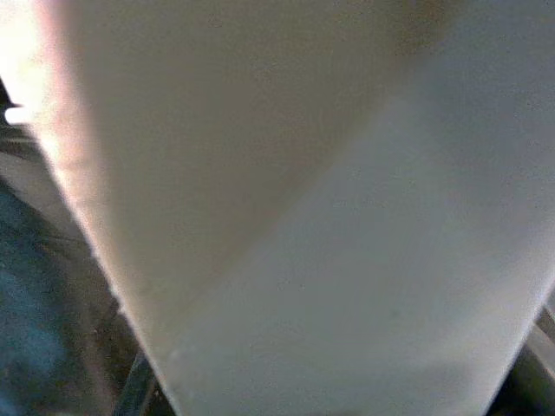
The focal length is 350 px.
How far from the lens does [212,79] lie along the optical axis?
0.067 meters

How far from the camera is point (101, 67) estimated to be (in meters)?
0.082

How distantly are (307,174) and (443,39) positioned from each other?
3.4 cm

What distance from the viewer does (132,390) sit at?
0.064 meters

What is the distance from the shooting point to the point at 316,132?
67 mm

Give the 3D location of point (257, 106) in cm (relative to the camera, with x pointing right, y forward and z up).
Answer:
(-0.4, 6.7, 1.9)

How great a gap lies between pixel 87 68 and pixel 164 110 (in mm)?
34

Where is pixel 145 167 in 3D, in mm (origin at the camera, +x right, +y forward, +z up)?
(-32, 85, 9)

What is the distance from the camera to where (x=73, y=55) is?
3.55 inches

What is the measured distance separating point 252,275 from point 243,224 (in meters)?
0.011

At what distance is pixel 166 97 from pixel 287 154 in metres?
0.027

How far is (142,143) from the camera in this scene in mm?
83

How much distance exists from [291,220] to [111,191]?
54mm

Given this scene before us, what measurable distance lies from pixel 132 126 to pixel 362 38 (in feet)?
0.183

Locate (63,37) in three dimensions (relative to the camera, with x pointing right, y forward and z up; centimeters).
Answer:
(-5.6, 9.0, 4.3)

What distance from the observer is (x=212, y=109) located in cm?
6.9

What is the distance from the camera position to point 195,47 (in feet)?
0.217

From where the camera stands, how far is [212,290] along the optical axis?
77mm
